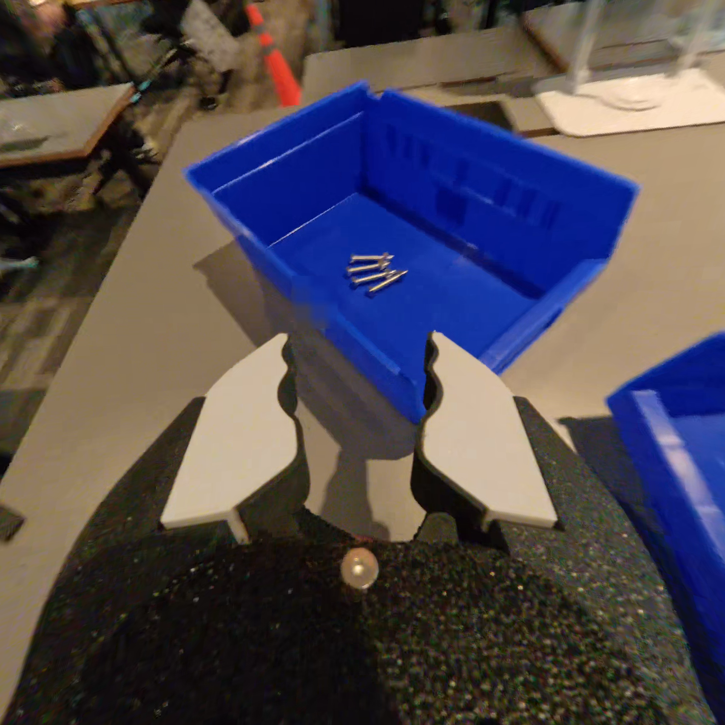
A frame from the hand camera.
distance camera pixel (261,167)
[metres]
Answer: The depth is 0.30 metres.
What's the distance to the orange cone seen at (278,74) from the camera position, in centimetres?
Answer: The camera is 256 centimetres from the orange cone seen at (278,74).
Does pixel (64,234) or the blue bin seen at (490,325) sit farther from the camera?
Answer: I think pixel (64,234).
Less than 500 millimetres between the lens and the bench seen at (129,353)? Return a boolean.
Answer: True
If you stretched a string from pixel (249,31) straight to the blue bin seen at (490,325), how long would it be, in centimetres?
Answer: Somewhere around 619 centimetres.
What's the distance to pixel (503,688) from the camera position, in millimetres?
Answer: Looks like 39 millimetres.
